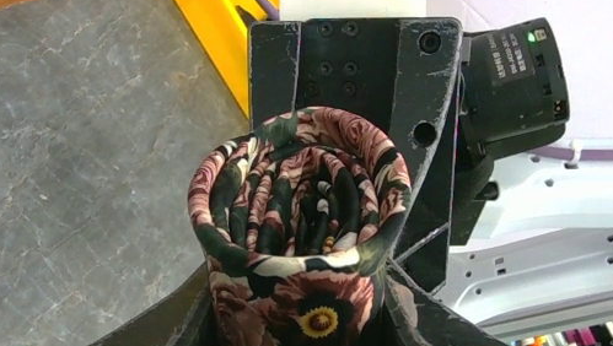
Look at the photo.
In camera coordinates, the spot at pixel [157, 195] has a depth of 0.461 metres.
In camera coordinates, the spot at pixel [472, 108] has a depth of 0.265 metres.
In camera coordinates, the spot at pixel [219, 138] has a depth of 0.560 metres.
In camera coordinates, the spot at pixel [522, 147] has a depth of 0.295 metres.
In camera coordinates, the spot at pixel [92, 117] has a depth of 0.434 metres.
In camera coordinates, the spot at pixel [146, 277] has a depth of 0.420 metres.
